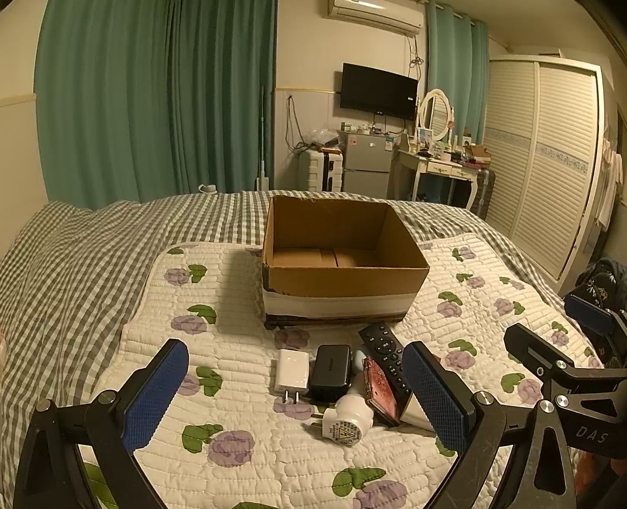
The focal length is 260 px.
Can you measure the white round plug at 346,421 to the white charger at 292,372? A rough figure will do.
0.10 m
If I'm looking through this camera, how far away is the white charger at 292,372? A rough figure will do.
0.29 m
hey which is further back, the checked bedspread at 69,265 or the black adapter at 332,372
the checked bedspread
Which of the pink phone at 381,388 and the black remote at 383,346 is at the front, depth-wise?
the pink phone
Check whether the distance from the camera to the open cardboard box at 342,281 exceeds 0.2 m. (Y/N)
Y
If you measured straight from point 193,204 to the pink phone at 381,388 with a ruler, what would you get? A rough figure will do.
0.60 m
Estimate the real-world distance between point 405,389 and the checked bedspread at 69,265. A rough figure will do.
0.59 m
